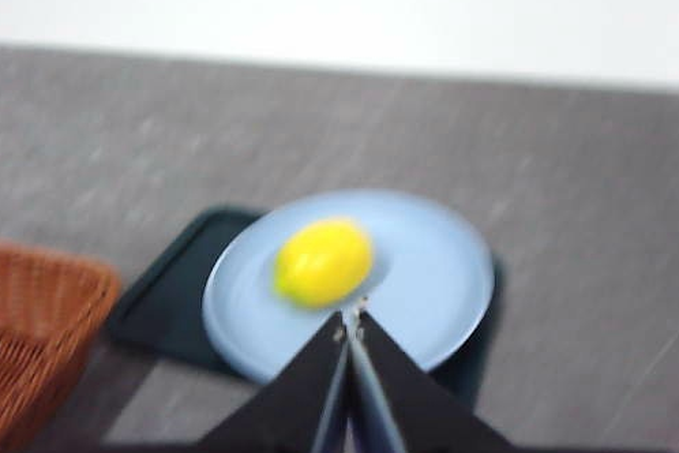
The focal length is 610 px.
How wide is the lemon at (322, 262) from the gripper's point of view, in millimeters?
71 mm.
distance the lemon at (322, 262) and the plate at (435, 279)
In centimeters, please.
9 cm.
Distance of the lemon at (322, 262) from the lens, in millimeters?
411 mm.
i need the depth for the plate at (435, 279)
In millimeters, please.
451 mm.
